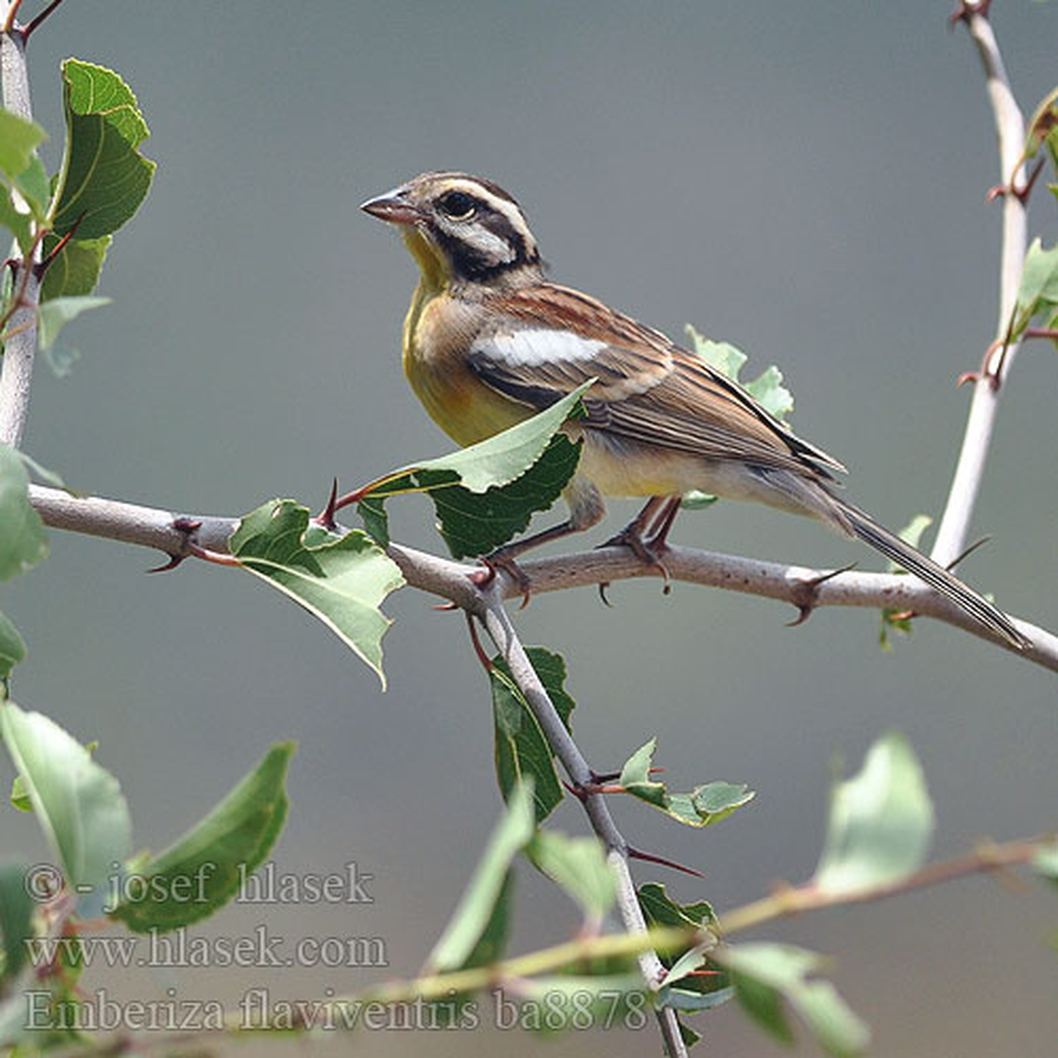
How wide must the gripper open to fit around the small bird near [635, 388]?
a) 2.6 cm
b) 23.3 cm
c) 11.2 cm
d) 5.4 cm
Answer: d)
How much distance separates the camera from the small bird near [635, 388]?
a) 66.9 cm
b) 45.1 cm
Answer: b)
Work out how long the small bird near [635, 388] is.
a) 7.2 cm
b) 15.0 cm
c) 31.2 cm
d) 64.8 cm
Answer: b)
